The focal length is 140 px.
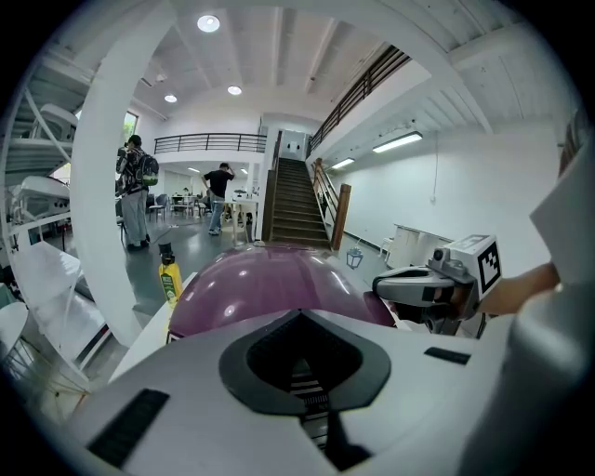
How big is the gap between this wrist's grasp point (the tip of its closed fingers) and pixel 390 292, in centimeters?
11.6

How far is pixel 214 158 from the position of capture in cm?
505.9

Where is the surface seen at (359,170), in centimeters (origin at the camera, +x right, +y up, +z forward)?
(200.5, 224.0, 406.6)

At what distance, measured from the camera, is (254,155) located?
531.7 cm

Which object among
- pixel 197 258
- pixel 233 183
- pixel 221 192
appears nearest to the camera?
pixel 197 258

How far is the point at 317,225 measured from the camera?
325.0 centimetres

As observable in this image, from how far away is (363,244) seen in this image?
141.02 inches

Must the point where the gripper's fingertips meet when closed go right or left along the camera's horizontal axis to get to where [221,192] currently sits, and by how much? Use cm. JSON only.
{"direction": "left", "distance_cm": 159.7}

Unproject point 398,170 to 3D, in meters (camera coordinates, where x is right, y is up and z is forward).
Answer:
(2.259, 1.549, 2.561)

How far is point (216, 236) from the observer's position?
2.649 meters

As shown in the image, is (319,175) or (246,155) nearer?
(319,175)

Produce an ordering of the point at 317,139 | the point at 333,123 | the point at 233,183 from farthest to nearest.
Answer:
the point at 233,183 → the point at 317,139 → the point at 333,123

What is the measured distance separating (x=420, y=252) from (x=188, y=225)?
5.215 metres

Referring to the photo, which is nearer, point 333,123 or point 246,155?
point 333,123

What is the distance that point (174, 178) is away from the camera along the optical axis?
5546 millimetres

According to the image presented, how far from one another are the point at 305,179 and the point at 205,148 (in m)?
4.677

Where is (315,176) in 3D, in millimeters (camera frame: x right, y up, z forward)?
(582, 2020, 4216)

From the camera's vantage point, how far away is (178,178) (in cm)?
574.4

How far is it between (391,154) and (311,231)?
2.718 m

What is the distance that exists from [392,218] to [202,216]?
5999 millimetres

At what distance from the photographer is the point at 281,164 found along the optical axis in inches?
199.32

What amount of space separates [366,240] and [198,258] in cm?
379.6

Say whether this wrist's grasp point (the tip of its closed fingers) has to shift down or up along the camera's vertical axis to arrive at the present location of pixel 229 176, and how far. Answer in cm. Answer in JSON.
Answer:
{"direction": "up", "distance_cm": 138.8}

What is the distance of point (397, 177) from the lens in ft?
8.534

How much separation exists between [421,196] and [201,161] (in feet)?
24.936

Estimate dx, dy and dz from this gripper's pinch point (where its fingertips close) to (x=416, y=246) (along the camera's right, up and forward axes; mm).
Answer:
(1993, -67, 1826)

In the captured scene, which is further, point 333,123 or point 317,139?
point 317,139
